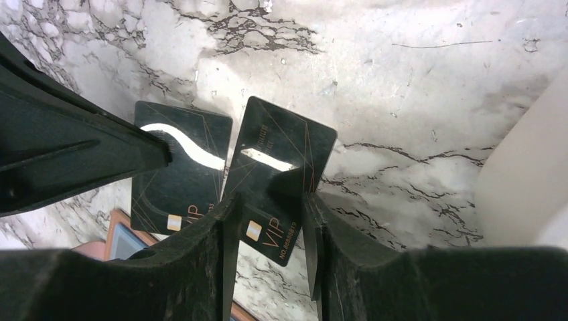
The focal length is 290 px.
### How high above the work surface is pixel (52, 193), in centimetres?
6.3

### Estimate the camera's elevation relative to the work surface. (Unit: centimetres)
13.6

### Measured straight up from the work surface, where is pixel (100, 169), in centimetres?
4.5

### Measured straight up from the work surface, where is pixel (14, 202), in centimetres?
7.6

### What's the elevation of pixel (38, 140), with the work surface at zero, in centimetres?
6.7

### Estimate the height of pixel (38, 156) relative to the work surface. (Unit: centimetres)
6.8

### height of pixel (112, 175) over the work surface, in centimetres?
4.1

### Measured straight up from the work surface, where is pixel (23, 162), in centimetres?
7.3

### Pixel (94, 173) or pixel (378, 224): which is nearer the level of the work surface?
pixel (378, 224)

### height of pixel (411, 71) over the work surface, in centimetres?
0.0

